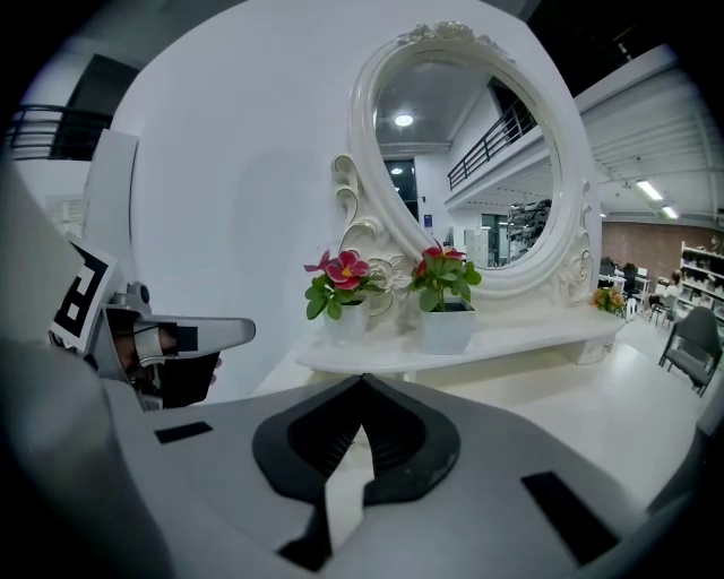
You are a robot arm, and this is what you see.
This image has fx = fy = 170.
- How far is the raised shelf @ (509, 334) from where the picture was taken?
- 22.9 cm
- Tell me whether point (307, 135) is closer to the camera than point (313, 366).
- no
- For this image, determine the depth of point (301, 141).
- 29.1 cm
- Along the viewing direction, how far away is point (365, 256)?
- 30.2 cm
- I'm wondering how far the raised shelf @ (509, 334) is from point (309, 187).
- 46.9 cm
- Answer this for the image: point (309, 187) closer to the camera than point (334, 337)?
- no
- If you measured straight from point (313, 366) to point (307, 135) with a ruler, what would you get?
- 45.0 cm
